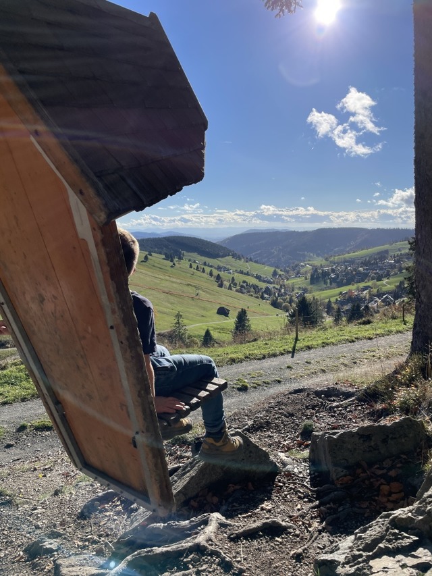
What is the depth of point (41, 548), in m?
3.348
